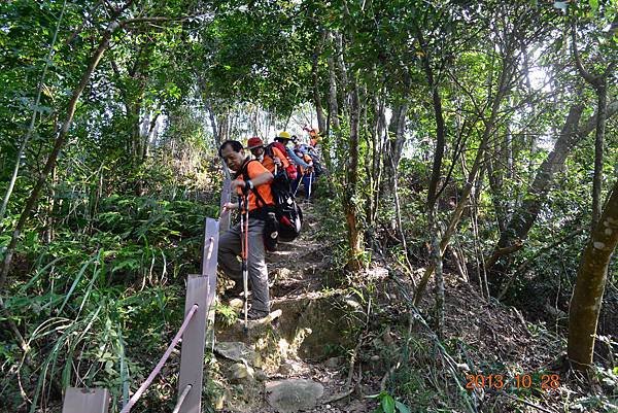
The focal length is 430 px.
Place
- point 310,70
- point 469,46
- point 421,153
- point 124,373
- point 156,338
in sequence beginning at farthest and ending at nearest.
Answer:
point 310,70 → point 421,153 → point 469,46 → point 156,338 → point 124,373

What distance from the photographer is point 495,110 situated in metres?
3.86

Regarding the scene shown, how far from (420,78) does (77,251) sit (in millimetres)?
3362

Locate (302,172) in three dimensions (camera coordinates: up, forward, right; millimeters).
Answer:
(712, 9016, -140)

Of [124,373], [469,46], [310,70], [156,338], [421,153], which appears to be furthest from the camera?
[310,70]

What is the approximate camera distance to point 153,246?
464 cm

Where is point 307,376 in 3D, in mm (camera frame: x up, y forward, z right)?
(-1639, 4148, -15)

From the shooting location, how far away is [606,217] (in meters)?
3.53

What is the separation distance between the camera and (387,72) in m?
3.70

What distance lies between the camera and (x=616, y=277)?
5738mm

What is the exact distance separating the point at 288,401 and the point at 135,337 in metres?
1.37

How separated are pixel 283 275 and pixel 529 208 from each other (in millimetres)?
3724

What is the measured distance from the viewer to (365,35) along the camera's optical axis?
342cm

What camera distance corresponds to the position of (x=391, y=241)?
6.53 meters

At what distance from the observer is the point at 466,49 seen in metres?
3.95

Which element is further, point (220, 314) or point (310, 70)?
point (310, 70)

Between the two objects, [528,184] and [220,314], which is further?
[528,184]

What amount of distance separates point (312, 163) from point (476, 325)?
507 cm

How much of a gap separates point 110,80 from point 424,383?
14.7 ft

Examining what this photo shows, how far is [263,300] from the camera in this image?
13.9 ft

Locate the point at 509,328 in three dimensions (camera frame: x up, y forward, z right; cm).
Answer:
(-147, 521, 243)

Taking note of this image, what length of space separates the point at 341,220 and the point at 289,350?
1.84m

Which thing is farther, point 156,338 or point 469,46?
point 469,46
